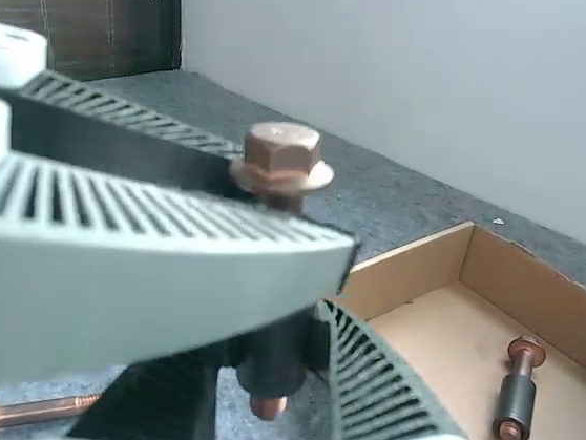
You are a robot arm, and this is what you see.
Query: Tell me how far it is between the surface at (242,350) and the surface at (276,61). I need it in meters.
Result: Straight line: 0.561m.
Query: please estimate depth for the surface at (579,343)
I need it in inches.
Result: Roughly 11.7in from the viewpoint.
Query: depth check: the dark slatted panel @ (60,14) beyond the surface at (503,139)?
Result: Yep
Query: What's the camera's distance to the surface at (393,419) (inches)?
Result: Close to 3.2in.
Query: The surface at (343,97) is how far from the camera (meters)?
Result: The depth is 0.567m.
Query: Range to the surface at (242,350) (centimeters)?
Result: 11.4cm or so.
